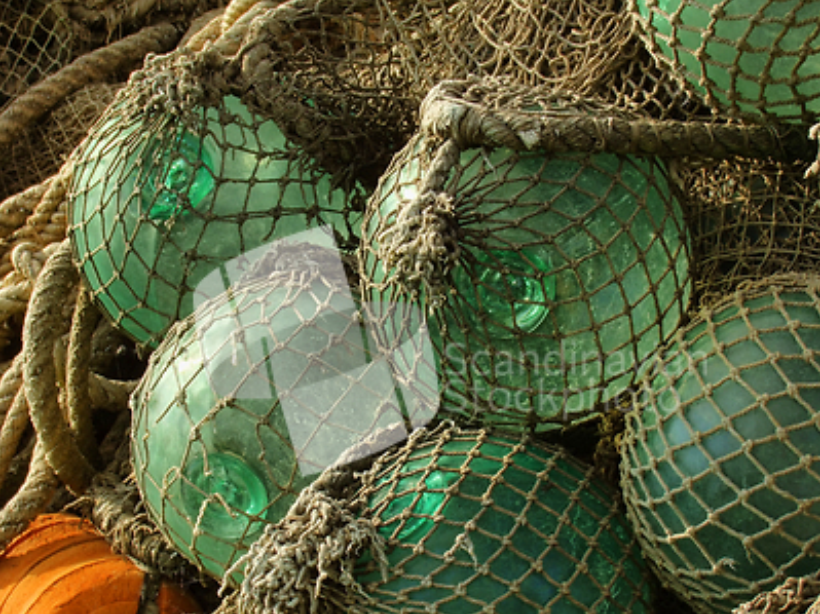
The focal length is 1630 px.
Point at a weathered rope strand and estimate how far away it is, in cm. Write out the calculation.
Location: (597, 128)
Edge pixels: (424, 116), (810, 148)
Size in pixels = √((810 - 424)² + (148 - 116)²) = 387 px
Actual size ≈ 23.6 cm
Depth = focal length · actual size / size in pixels = 1630 · 23.6 / 387 = 99.4 cm
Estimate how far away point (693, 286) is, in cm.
103.5
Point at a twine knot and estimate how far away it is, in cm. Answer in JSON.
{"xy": [307, 586], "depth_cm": 92.6}
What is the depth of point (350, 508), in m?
0.968
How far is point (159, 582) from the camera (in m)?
1.221
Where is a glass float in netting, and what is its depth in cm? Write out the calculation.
Location: (264, 397)
Edge pixels: (165, 532), (350, 286)
Size in pixels = √((350 - 165)² + (532 - 286)²) = 308 px
Actual size ≈ 19.4 cm
Depth = focal length · actual size / size in pixels = 1630 · 19.4 / 308 = 102.7 cm
